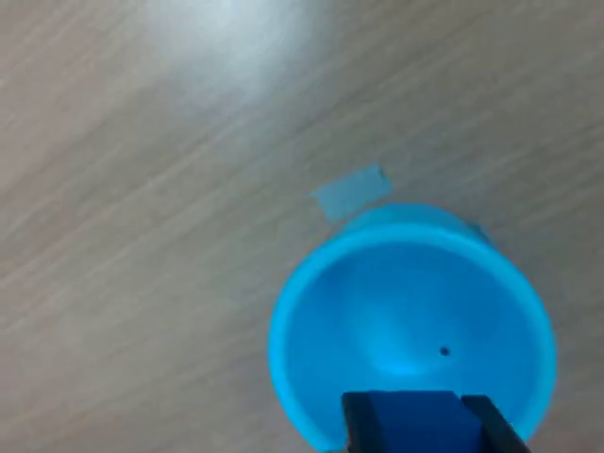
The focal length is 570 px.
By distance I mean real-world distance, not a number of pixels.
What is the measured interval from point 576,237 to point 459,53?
0.10 m

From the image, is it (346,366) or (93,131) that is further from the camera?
(93,131)

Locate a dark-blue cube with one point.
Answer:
(414,421)

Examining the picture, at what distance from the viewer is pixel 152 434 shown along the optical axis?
32.2cm

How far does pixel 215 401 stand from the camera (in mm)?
310

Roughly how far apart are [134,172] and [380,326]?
5.55 inches

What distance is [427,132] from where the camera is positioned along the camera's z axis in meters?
0.26

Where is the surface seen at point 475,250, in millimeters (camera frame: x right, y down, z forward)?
(57, 7, 190)

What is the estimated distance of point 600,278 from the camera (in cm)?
25.9

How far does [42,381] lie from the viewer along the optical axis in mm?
326

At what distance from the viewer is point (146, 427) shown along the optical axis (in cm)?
32.2

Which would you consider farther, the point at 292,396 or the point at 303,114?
the point at 303,114

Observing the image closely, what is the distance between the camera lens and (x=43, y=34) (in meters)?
0.27

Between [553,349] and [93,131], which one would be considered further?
[93,131]

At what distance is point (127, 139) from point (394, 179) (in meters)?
0.13

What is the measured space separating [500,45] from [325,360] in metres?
0.15

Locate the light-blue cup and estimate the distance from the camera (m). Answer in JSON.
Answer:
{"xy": [412, 320], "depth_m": 0.271}

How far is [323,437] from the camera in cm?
21.7

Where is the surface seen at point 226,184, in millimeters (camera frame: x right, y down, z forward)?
(-36, -21, 278)
